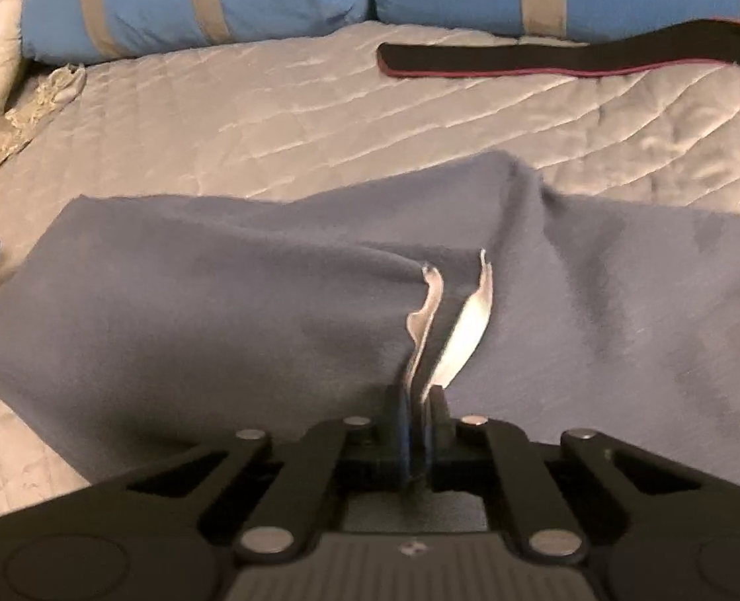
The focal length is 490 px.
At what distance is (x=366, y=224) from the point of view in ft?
0.816

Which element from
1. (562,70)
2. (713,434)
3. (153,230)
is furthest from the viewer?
(562,70)

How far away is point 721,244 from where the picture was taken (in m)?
0.190

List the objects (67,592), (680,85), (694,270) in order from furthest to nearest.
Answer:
1. (680,85)
2. (694,270)
3. (67,592)

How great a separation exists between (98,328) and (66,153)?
388mm

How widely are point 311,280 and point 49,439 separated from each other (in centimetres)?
14.3

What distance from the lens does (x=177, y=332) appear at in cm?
19.0

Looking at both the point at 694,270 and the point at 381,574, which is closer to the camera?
the point at 381,574

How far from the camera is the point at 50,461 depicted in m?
0.215

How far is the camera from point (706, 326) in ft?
0.579

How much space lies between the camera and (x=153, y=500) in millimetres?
64

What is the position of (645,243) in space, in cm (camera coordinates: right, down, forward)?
(12.6, -2.5, 20.0)

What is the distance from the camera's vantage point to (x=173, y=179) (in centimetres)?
35.1

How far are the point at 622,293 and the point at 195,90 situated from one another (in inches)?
18.61

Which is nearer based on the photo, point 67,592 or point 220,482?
point 67,592

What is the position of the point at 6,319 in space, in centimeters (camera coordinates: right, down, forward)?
(-19.0, 1.2, 20.5)

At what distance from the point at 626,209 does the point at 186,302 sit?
0.678 ft

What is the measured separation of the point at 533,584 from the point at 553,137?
1.095 ft

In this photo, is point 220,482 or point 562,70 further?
point 562,70

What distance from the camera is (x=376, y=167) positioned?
0.330 meters

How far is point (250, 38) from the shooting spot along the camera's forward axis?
53.6cm

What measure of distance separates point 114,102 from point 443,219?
506 millimetres

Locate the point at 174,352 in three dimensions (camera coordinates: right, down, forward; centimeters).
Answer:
(-7.8, 2.1, 18.4)
